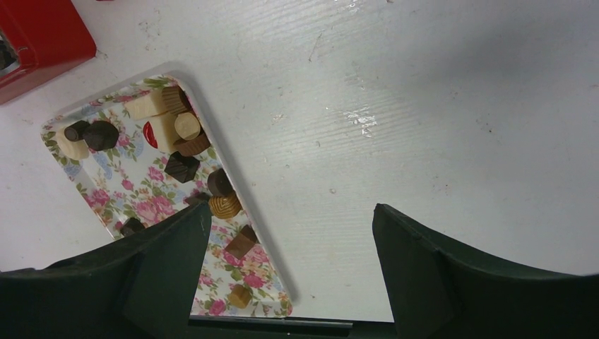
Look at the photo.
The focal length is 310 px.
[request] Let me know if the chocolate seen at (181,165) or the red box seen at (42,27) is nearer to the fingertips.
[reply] The chocolate.
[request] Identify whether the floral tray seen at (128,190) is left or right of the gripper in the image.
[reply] Left.
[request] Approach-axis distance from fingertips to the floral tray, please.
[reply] Roughly 12.8 centimetres.
